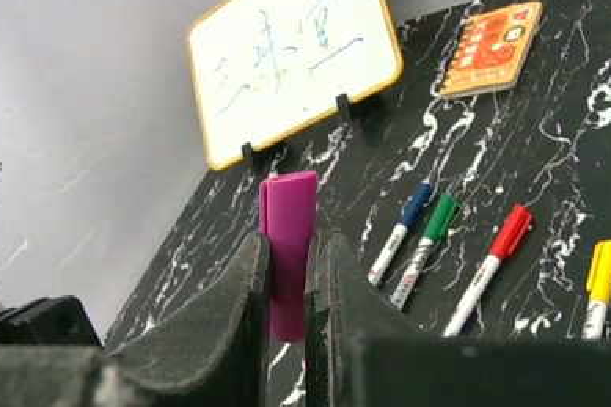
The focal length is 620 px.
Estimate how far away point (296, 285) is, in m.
0.14
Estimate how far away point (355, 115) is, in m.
0.67
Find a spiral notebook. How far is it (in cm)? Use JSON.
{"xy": [487, 63], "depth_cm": 56.1}
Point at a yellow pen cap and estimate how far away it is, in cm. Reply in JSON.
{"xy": [605, 263], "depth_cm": 36.0}
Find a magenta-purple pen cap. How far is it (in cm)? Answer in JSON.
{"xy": [288, 197], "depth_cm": 14.0}
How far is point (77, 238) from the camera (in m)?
0.79
